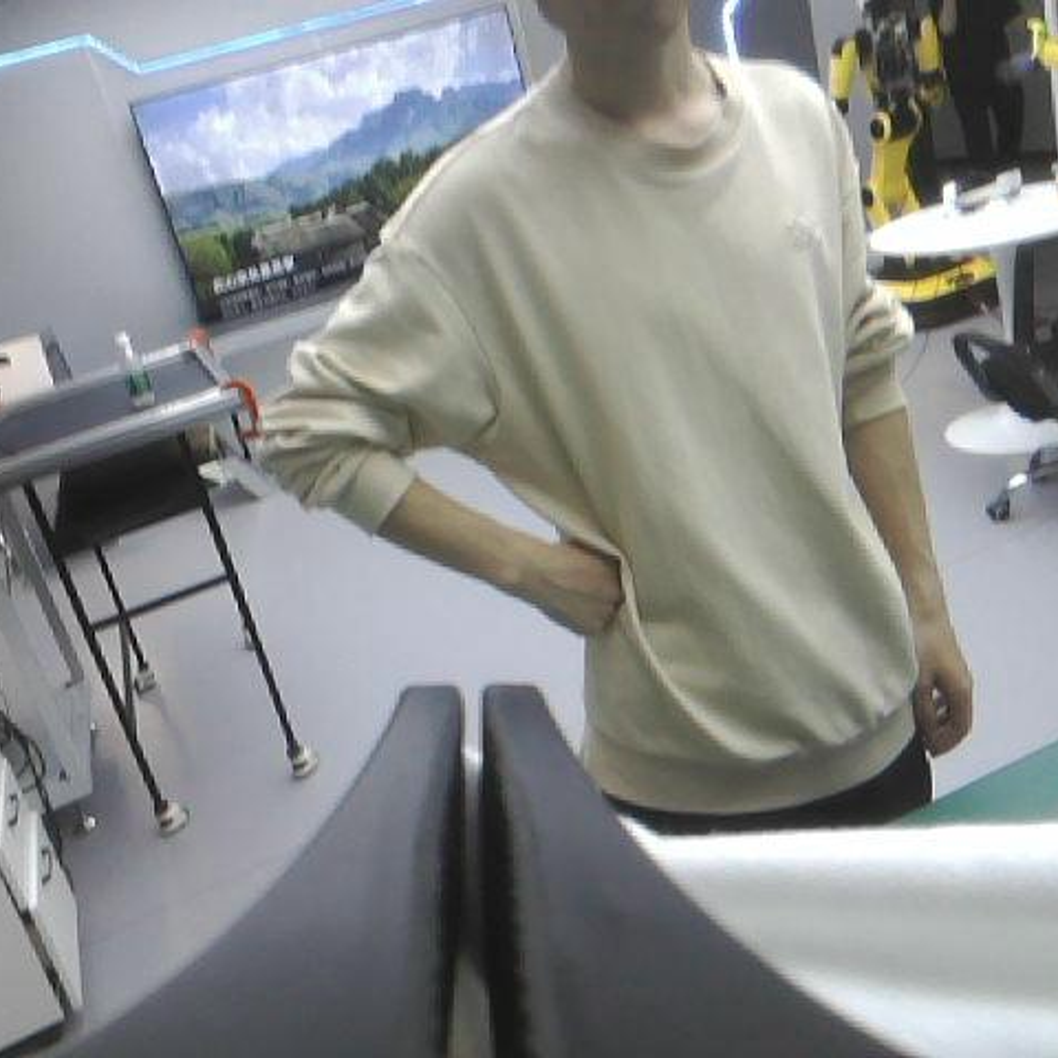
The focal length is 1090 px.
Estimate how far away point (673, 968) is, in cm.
6.7
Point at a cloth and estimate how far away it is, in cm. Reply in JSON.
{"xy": [646, 329], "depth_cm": 89.7}
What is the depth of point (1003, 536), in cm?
288.0
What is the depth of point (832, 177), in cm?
94.2
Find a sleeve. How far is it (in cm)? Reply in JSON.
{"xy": [393, 380], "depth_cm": 92.7}
